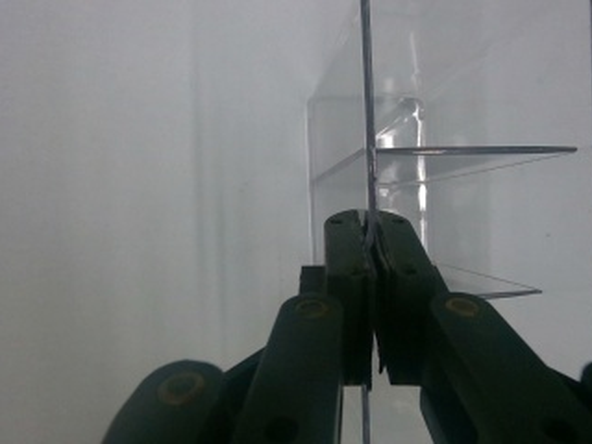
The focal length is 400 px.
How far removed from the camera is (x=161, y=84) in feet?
0.581

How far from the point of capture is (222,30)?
18.1 cm

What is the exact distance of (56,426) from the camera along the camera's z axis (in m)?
0.172

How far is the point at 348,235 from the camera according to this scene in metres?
0.099

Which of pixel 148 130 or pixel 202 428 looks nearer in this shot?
pixel 202 428

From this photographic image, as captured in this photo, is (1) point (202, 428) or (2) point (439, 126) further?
(2) point (439, 126)

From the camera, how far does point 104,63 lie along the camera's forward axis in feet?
0.567

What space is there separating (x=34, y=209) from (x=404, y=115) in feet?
0.555

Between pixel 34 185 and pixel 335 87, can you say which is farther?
pixel 335 87

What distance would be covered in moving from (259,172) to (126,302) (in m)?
0.080

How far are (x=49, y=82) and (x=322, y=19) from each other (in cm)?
12.1

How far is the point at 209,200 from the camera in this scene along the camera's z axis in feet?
0.595

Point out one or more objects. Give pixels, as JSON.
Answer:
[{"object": "clear box", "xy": [454, 185]}]

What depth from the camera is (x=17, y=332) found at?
0.169 meters

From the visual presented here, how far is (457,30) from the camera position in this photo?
20.4 cm

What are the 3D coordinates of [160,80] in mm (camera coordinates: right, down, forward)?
(-58, -61, 177)

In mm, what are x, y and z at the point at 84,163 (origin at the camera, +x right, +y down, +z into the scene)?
(-87, -24, 172)

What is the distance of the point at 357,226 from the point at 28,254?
0.138 meters
